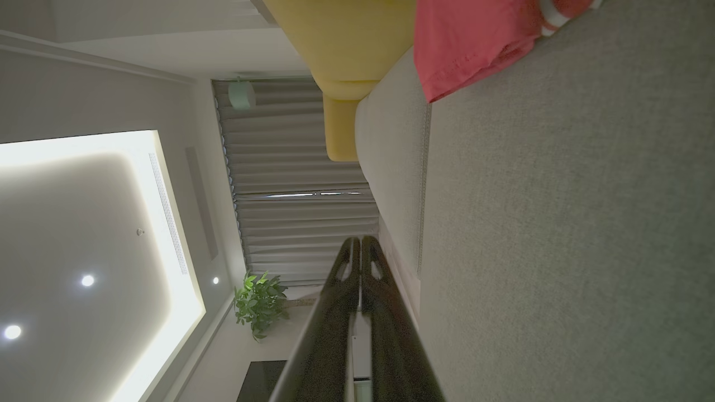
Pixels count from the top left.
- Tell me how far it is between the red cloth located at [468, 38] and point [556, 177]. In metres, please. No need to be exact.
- About 0.1m apart.
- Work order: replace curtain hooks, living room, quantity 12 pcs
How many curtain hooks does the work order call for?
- 12 pcs
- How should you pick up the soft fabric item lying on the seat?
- Pinch a loose fold and lift gently.
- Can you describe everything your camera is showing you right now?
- The view is turned on its side and shows a grey fabric sofa with yellow cushioned parts and a red cloth with white trim lying on it. Beyond it are closed grey curtains, a leafy green plant and a lit recessed ceiling. My dark gripper fingers reach in from the edge of the picture.
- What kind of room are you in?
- A living room, it seems.
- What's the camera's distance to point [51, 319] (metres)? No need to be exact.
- About 1.8m.
